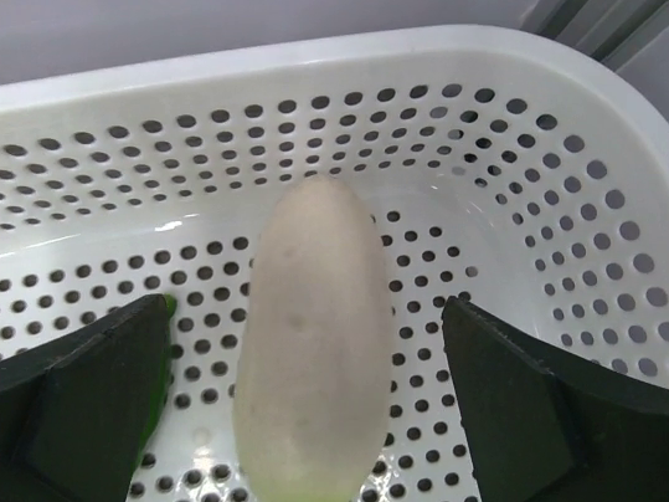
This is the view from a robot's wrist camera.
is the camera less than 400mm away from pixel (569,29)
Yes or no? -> yes
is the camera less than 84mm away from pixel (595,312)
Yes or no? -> no
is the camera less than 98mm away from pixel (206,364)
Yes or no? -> no
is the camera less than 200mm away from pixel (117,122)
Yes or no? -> yes
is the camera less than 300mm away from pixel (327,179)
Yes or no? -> yes
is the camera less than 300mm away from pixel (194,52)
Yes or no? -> yes
